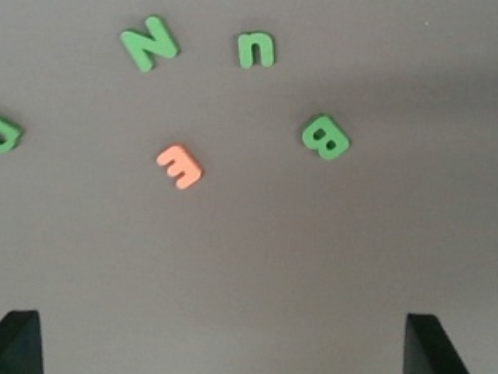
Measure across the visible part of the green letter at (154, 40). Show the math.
Physical size ≈ 3.1 cm
Opposite edges: (131, 54), (169, 32)
Size in the image = √((169 - 131)² + (54 - 32)²) = 44 px
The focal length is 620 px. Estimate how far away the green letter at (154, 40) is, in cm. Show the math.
Depth = focal length × physical size / size in the image = 620 × 3.1 / 44 = 43.7 cm
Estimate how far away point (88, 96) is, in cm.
44.8
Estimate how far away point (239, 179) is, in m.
0.467
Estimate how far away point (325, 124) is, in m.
0.445
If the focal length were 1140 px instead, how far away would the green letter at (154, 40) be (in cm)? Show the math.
Depth = focal length × physical size / size in the image = 1140 × 3.1 / 44 = 80.3 cm
